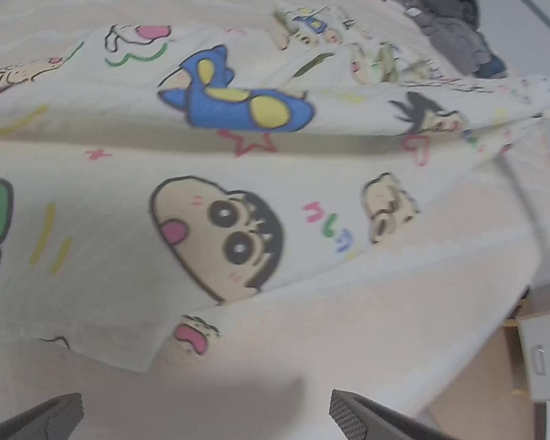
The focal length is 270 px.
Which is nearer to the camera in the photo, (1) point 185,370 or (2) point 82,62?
(1) point 185,370

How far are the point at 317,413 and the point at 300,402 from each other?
0.040ft

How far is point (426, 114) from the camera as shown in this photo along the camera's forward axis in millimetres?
117

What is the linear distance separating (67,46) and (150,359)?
235 mm

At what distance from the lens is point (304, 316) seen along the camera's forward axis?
0.407 feet

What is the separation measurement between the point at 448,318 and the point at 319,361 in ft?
0.41

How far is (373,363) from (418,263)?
0.08m

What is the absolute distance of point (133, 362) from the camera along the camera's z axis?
0.268 ft

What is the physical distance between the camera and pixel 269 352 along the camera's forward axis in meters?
0.11

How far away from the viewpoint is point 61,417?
5.0 centimetres

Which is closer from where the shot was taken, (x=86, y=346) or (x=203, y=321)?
(x=86, y=346)

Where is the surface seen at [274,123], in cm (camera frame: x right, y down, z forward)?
(0.1, -3.3, 9.2)

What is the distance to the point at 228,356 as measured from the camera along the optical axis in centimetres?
10.0

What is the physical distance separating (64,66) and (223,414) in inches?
7.82

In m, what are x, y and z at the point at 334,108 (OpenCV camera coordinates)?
(0.024, -0.042, 0.101)

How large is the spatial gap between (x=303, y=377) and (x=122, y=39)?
8.18 inches

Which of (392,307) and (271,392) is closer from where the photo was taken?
(271,392)

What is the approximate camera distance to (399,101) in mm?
117

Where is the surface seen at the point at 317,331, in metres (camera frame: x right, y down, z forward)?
(0.022, 0.053, 0.124)

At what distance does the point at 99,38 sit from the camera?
0.390 ft

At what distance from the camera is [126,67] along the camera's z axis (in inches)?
5.08
